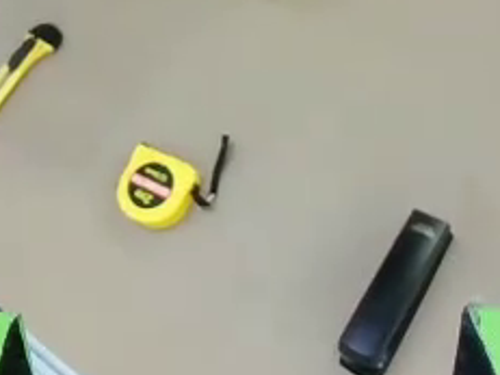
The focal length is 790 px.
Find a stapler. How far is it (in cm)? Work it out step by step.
Position in the image: (395, 295)
Endpoints: (353, 372), (433, 218)
Size in pixels = √((433 − 353)² + (372 − 218)²) = 174 px
Physical size ≈ 11.6 cm
Depth = focal length × physical size ÷ size in pixels = 790 × 11.6 ÷ 174 = 52.7 cm
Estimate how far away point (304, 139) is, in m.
0.611
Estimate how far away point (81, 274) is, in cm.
60.9
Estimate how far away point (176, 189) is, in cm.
59.7
